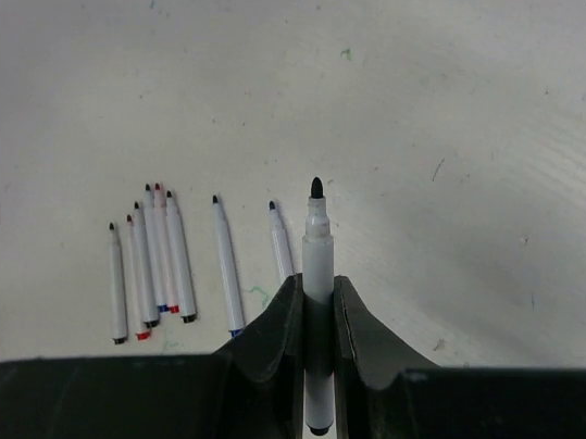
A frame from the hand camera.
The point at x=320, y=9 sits 23.5 cm from the camera.
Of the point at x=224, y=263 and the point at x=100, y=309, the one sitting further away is the point at x=100, y=309.
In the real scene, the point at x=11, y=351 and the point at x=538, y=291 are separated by 43.8 cm, point to point.
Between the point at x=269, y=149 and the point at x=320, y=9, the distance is 8.3 cm.
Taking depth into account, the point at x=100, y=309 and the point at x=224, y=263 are 13.4 cm apart.
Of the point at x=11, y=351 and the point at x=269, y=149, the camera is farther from the point at x=11, y=351.
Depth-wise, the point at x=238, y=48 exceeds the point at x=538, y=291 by 8.1 cm.
